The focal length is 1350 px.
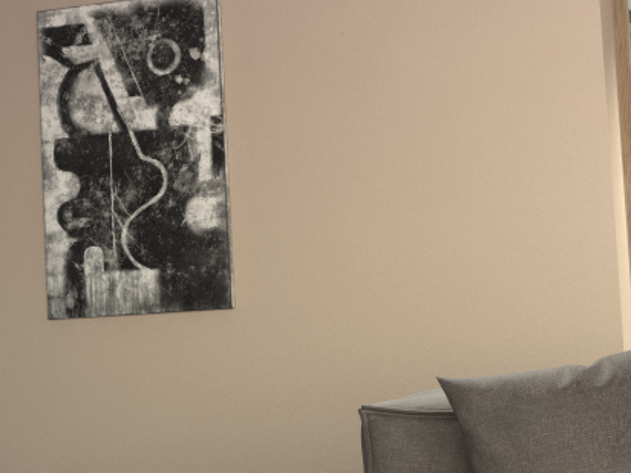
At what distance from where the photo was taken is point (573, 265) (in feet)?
14.6

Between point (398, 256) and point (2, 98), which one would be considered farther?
point (2, 98)

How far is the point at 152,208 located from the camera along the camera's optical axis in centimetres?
502

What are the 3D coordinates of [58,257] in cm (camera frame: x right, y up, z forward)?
(-94, -8, 516)

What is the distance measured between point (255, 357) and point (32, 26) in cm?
155

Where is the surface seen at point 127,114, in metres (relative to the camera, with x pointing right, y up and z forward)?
(-0.68, 0.45, 5.07)

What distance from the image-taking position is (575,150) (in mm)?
4450

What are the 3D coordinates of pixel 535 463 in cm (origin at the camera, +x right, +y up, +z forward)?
(31, -32, 190)

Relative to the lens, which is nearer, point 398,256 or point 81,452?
point 398,256

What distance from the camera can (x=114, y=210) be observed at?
5079 mm

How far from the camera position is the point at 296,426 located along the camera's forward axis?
15.8 ft

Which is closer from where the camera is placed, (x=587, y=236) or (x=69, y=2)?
(x=587, y=236)

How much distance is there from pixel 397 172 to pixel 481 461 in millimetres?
2781

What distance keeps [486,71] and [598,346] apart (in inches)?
39.8

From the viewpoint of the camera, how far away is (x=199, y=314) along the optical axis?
4.97m

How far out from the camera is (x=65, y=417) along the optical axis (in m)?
5.17

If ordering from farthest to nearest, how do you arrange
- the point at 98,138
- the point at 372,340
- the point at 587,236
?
the point at 98,138, the point at 372,340, the point at 587,236

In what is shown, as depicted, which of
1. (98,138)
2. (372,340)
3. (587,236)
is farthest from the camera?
(98,138)

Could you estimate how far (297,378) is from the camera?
4.81 m

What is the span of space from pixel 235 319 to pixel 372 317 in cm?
53

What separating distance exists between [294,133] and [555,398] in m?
2.99

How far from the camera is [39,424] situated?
521 centimetres

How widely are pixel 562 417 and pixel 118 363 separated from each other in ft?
11.0
